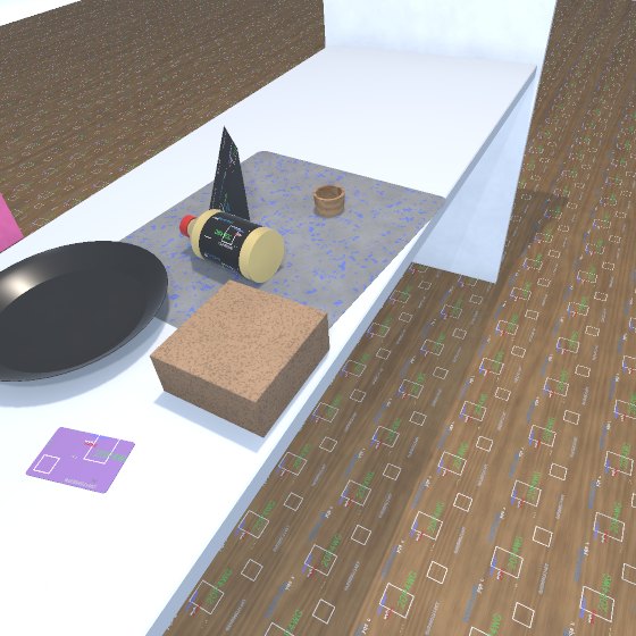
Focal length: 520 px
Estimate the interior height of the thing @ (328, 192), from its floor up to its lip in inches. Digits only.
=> 1
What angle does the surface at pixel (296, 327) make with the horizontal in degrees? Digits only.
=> 0
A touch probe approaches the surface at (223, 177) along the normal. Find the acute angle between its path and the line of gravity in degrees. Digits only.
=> 69
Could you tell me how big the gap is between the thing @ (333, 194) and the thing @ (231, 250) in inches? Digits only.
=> 5
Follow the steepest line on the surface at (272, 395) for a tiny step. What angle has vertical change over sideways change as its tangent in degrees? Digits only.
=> 90
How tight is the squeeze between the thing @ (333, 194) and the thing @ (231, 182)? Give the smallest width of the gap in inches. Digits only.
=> 4
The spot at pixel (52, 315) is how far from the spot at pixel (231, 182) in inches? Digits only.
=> 11
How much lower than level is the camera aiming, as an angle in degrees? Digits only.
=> 43
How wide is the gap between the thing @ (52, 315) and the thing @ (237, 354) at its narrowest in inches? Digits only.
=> 2
